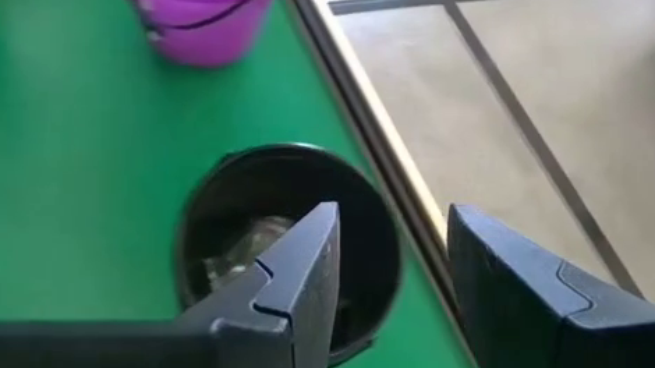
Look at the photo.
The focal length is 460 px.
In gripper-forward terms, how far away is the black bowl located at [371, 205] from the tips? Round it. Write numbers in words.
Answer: Twenty centimetres.
